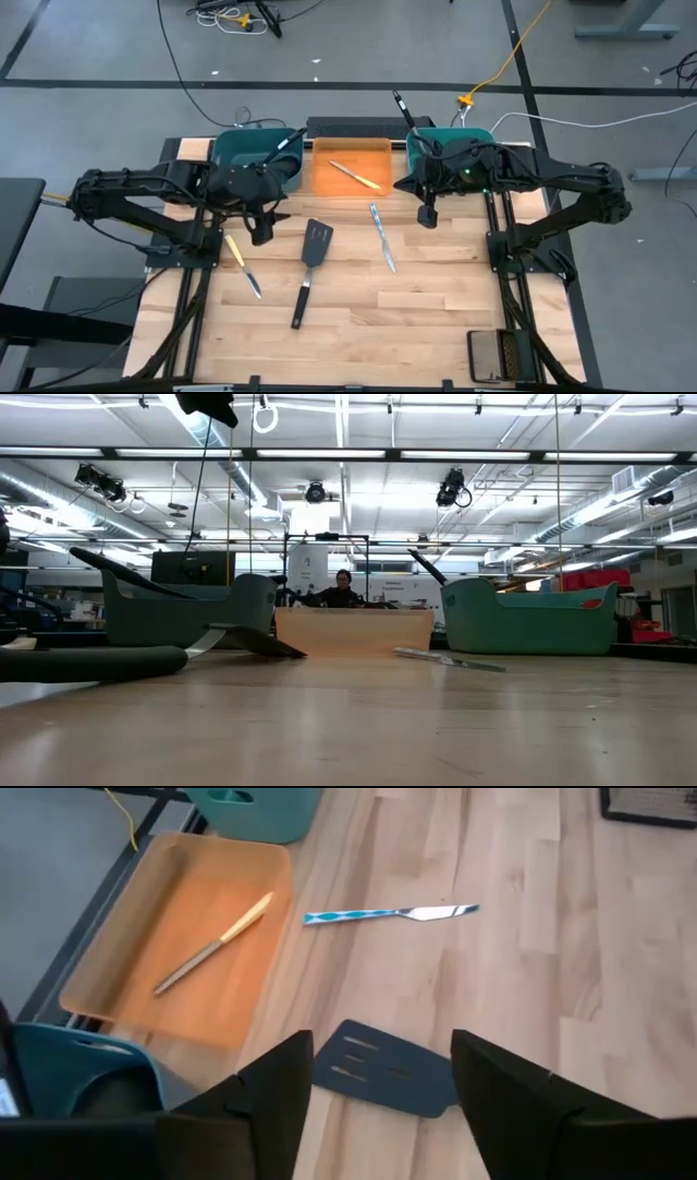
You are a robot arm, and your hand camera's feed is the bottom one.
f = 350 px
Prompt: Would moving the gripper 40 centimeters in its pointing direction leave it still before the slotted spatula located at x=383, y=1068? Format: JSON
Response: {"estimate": false}

